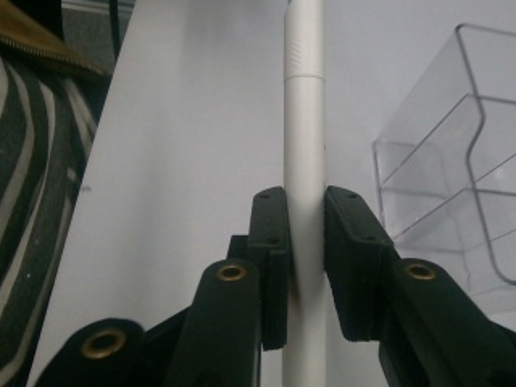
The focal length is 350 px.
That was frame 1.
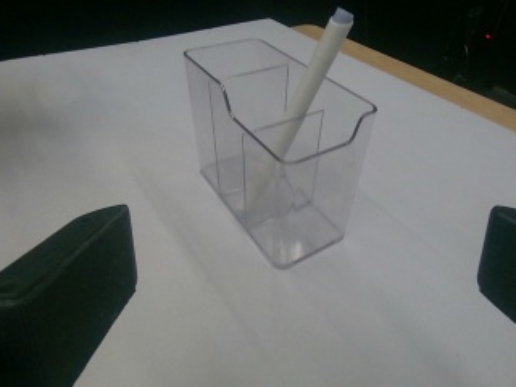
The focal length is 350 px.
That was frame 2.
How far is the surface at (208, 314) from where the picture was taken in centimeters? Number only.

20.4

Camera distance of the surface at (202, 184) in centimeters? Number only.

29.4

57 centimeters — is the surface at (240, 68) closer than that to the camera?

Yep

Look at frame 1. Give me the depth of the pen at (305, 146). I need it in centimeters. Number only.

8.8

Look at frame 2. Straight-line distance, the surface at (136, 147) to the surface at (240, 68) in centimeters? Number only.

13.2

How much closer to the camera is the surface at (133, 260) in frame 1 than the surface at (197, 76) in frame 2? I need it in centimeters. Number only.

3.3

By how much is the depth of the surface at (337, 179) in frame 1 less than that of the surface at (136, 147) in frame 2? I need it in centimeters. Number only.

8.8

